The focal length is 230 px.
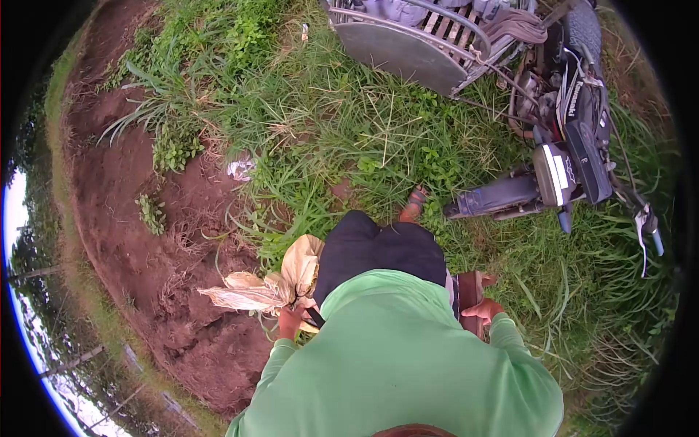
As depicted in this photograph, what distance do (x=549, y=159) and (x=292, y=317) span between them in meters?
0.893

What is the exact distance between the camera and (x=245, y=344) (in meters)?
1.355

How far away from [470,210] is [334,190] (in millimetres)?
778

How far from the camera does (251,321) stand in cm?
140.3

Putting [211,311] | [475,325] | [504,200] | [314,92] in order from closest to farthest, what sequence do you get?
[475,325] < [504,200] < [314,92] < [211,311]

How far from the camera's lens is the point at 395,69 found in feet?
2.522

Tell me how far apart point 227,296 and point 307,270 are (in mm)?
291

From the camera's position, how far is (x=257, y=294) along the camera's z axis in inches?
24.85

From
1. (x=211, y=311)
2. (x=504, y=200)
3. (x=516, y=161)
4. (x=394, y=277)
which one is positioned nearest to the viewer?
(x=394, y=277)

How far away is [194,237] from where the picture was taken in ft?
4.092

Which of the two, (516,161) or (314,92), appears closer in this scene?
(516,161)

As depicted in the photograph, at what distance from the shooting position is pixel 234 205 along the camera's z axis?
138.2cm

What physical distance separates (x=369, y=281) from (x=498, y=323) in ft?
1.233

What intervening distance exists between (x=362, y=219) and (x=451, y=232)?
0.627m

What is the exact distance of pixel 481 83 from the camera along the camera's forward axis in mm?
786

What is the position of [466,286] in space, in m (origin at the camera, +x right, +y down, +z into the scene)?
(0.401, 0.217, 0.673)

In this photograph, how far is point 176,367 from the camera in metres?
1.129

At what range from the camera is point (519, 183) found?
68.2cm

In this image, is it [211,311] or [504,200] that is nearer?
[504,200]

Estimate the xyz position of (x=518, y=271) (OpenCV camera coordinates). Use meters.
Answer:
(1.091, 0.317, 1.115)

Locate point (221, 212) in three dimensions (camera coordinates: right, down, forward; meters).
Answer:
(-0.881, -0.072, 1.370)

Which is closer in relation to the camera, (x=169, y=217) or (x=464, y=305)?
(x=464, y=305)

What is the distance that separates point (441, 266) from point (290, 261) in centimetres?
53.5
